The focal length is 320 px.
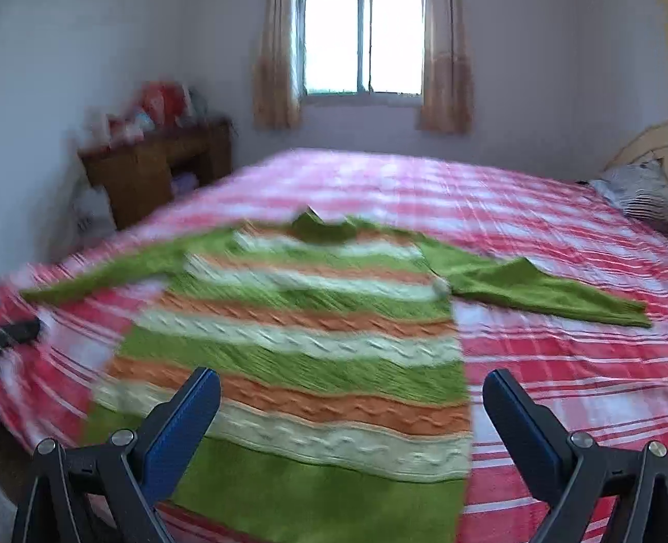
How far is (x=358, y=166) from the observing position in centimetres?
123.5

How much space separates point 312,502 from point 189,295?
0.33 metres

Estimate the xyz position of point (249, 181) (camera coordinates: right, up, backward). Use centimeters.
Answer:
(-29.0, 30.6, -102.8)

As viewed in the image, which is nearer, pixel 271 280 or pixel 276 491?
pixel 276 491

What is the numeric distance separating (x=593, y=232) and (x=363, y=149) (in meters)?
1.91

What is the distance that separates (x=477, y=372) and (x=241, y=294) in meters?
0.32

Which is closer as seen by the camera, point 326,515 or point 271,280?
point 326,515

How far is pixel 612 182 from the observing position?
1025 mm

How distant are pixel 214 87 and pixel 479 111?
85.40 inches

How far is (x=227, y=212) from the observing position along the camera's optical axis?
74.1cm

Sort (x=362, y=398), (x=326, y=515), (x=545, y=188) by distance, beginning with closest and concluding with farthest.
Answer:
(x=326, y=515), (x=362, y=398), (x=545, y=188)

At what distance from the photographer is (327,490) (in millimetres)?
207

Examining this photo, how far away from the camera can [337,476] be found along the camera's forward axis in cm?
21.6

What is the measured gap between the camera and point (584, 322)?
349mm

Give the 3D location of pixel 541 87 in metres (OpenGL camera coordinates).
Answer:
(1.512, 1.389, -1.670)

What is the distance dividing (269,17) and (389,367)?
2646 mm

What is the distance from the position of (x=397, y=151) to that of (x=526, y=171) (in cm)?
102.0

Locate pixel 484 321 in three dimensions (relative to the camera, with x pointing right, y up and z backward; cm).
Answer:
(19.3, -6.4, -37.3)

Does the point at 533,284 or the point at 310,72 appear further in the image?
the point at 310,72

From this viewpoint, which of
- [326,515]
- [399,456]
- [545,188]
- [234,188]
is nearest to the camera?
[326,515]

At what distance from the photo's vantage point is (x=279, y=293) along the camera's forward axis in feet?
1.41

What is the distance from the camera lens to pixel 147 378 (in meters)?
0.30

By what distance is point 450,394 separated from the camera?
27.5 cm
